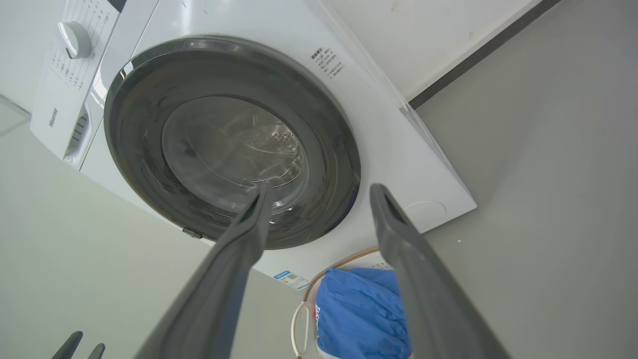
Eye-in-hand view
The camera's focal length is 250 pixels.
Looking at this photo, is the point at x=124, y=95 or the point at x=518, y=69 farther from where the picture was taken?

point at x=518, y=69

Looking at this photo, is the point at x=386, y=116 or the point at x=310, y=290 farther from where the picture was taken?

point at x=310, y=290

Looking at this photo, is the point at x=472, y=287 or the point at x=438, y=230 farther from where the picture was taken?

point at x=438, y=230

